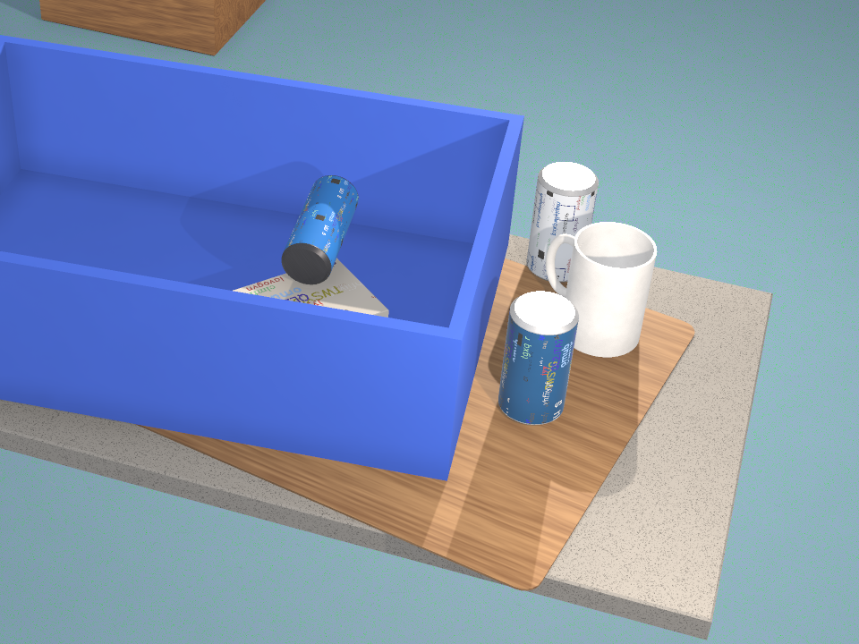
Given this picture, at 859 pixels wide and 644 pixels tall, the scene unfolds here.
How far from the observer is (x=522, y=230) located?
281.8 centimetres

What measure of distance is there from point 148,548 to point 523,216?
110.2 centimetres

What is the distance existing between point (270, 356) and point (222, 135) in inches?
16.55

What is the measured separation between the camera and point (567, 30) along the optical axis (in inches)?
138.10

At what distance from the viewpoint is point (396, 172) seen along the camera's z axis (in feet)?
5.306

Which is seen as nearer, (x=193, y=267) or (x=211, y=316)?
(x=211, y=316)

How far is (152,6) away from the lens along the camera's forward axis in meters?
3.253

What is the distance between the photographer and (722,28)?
3.577m

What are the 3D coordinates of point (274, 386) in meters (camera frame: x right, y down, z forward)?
(-0.142, 0.059, 1.322)

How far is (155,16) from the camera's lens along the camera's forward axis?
3.267m

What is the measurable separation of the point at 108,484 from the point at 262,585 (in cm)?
31.4

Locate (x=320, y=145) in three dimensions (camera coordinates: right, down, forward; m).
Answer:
(-0.122, -0.198, 1.615)

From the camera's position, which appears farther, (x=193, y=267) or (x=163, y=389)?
(x=193, y=267)

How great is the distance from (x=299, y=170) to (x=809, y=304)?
4.465ft

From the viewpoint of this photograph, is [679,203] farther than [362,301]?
Yes

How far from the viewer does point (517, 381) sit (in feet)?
4.563

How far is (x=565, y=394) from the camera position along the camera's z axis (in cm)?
141.9
